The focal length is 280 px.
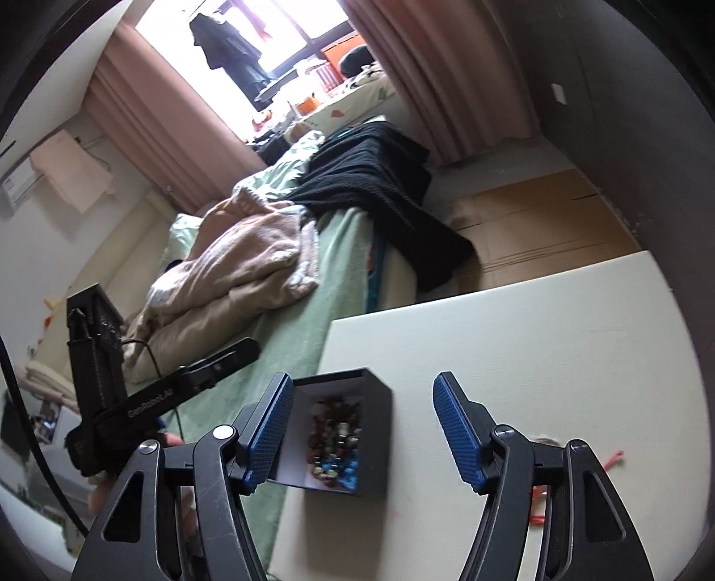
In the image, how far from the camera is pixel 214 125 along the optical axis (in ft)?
4.262

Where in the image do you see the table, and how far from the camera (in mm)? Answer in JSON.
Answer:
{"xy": [536, 340], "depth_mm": 221}

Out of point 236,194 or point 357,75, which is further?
point 357,75

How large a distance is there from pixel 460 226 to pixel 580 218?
0.500m

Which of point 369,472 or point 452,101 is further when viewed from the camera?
point 452,101

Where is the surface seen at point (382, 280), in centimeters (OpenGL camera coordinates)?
(5.1, 6.5, -67.0)

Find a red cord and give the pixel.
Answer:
[614,457]

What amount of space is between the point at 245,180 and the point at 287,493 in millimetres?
1285

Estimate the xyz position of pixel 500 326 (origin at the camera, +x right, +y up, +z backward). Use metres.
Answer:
(0.140, -0.018, -0.252)

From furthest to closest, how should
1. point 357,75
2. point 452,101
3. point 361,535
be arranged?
point 357,75 > point 452,101 > point 361,535

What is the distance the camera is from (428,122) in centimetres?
114.7

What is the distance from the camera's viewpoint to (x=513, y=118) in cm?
101.8

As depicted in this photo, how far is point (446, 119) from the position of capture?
44.06 inches

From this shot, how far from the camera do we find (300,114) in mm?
1406

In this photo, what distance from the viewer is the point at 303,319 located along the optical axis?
0.445 meters

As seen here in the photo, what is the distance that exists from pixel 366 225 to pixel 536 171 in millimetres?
976

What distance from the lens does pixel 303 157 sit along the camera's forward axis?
1.033 m

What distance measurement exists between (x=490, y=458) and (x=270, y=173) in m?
1.304

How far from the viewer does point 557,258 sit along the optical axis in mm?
702
